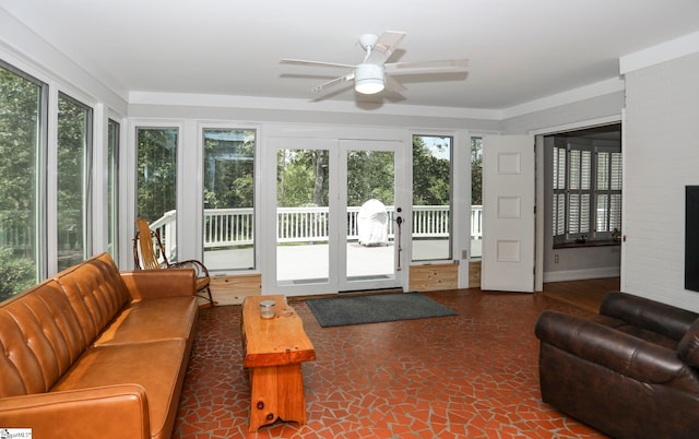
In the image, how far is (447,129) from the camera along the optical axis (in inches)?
238

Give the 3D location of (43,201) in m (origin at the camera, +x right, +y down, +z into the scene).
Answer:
(-2.19, -0.13, 3.06)

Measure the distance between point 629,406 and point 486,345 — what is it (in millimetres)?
1659

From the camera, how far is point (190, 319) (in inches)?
124

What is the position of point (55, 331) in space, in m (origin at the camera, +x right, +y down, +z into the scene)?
(-1.47, 0.56, 2.14)

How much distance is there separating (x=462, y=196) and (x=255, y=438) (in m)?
4.57

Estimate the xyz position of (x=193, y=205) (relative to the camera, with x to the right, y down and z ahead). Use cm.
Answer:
(-189, -17, 520)

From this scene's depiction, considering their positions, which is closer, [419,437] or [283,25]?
[419,437]

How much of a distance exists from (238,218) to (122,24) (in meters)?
2.72

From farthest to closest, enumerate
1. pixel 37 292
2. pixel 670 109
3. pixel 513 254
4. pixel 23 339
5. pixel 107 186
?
pixel 513 254, pixel 107 186, pixel 670 109, pixel 37 292, pixel 23 339

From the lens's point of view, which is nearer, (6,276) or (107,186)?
(6,276)

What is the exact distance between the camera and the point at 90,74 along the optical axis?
3846 millimetres

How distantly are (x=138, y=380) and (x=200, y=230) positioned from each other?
333 centimetres

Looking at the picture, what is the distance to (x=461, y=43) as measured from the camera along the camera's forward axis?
3.42 metres

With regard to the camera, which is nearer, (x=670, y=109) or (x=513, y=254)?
(x=670, y=109)

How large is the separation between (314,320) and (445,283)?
2.31 m

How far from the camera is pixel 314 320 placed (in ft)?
14.9

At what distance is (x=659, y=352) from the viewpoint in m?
2.05

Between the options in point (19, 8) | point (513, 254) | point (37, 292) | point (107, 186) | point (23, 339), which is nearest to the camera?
point (23, 339)

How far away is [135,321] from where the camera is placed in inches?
117

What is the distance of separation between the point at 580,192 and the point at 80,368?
23.2ft

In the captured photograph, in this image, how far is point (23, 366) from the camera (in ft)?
5.85

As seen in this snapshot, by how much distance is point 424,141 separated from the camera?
604 centimetres
